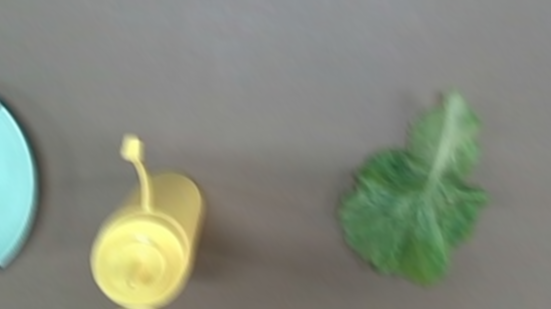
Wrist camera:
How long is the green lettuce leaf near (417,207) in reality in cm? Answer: 16.1
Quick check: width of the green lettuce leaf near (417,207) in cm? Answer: 10.8
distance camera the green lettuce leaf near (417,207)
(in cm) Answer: 57.2
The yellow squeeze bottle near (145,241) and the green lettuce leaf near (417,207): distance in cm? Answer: 26.0
